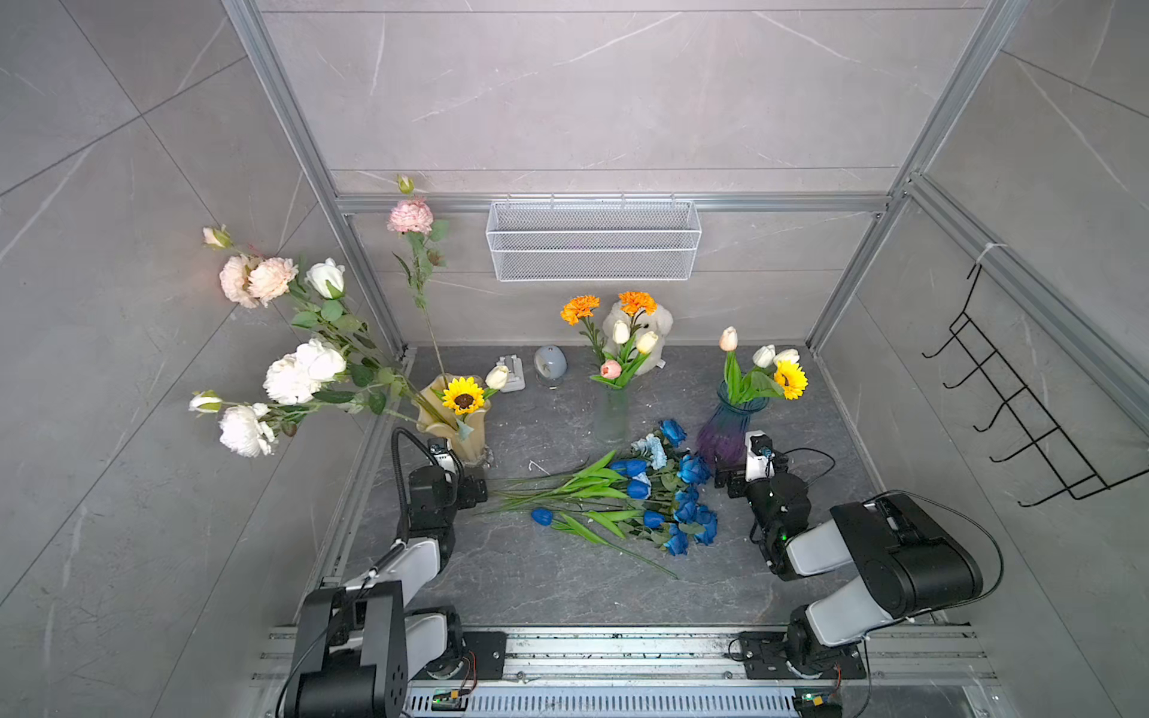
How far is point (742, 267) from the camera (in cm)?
107.8
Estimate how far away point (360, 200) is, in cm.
93.0
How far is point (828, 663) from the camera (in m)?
0.69
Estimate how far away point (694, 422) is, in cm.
107.0
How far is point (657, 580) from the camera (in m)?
0.84
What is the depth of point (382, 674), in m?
0.41
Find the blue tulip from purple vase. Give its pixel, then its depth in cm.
(599, 483), 87.8 cm
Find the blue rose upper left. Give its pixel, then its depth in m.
(589, 525), 0.902 m
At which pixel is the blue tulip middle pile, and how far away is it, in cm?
(651, 519), 86.5 cm
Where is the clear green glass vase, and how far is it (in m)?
(613, 404), 0.942 m
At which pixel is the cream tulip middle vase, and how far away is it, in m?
(620, 333), 0.830 m
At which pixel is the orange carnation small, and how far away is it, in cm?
(581, 307), 80.9 cm
